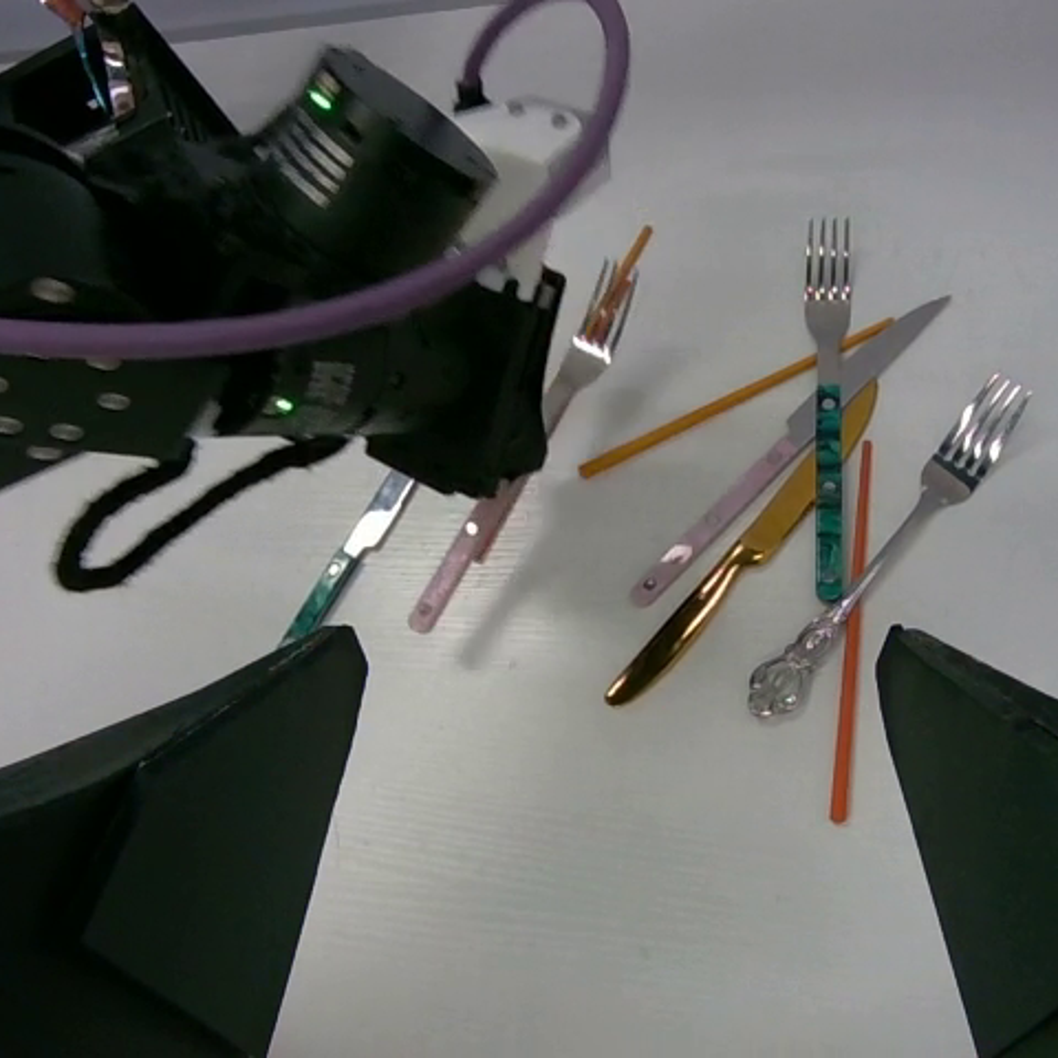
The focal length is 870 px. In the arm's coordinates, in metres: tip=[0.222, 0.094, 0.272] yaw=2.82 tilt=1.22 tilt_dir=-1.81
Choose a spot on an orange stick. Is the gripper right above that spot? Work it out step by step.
Orange stick: pixel (865, 497)
Spot straight below the gripper: (748, 776)
Error right in the picture ~ 0.064 m
Error up in the picture ~ 0.132 m
Picture right, in the arm's axes = (cos(yaw), sin(yaw)) = (cos(2.82), sin(2.82)) = (-0.949, 0.316)
Picture up, in the arm's axes = (-sin(yaw), cos(yaw)) = (-0.316, -0.949)
Move = error right * picture right + error up * picture up = 0.064 * (-0.949, 0.316) + 0.132 * (-0.316, -0.949) = (-0.102, -0.105) m
Target = tip + move = (0.222, 0.094) + (-0.102, -0.105) = (0.120, -0.011) m
Length of the move = sqrt((-0.102)**2 + (-0.105)**2) = 0.146 m
Lined up (within 0.02 m)? 0.146 >= 0.02, so no
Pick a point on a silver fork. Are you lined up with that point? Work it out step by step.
Silver fork: pixel (977, 439)
Spot straight below the gripper: (748, 776)
Error right in the picture ~ 0.120 m
Error up in the picture ~ 0.157 m
Picture right, in the arm's axes = (cos(yaw), sin(yaw)) = (cos(2.82), sin(2.82)) = (-0.949, 0.316)
Picture up, in the arm's axes = (-sin(yaw), cos(yaw)) = (-0.316, -0.949)
Move = error right * picture right + error up * picture up = 0.120 * (-0.949, 0.316) + 0.157 * (-0.316, -0.949) = (-0.163, -0.111) m
Target = tip + move = (0.222, 0.094) + (-0.163, -0.111) = (0.059, -0.017) m
Length of the move = sqrt((-0.163)**2 + (-0.111)**2) = 0.197 m
Lined up (within 0.02 m)? 0.197 >= 0.02, so no
